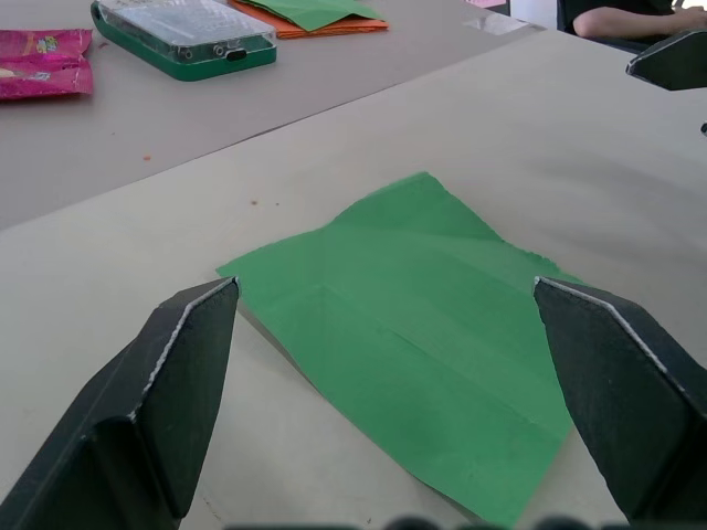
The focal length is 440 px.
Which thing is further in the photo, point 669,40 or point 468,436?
point 669,40

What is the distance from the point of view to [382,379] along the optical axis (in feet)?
0.565

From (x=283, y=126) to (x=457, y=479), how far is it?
0.869 ft

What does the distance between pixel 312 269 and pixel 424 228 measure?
2.87 inches

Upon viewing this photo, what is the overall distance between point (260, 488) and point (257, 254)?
0.112 metres

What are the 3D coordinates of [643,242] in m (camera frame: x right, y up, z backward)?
(0.172, 0.013, -0.255)

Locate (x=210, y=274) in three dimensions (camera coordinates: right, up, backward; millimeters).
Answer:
(-68, -5, -206)

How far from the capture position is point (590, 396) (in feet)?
0.258

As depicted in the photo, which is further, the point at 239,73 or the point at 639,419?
the point at 239,73

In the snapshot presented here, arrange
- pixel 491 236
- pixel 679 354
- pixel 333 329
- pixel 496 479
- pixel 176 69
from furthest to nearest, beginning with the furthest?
pixel 176 69, pixel 491 236, pixel 333 329, pixel 496 479, pixel 679 354

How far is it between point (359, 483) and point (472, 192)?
194 mm

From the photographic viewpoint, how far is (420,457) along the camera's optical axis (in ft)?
0.493

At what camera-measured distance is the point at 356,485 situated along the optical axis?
14.3cm

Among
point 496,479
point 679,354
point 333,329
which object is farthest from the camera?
point 333,329

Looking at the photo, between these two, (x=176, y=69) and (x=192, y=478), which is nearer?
(x=192, y=478)

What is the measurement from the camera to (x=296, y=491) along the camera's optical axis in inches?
5.50

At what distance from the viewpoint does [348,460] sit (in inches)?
5.85

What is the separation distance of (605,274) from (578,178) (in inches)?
3.95

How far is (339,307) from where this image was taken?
0.198 metres

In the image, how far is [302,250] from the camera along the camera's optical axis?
223mm

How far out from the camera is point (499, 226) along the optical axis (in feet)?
0.835

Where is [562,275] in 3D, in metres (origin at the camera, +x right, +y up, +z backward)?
(0.110, -0.006, -0.228)

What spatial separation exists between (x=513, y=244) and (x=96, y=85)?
1.117ft
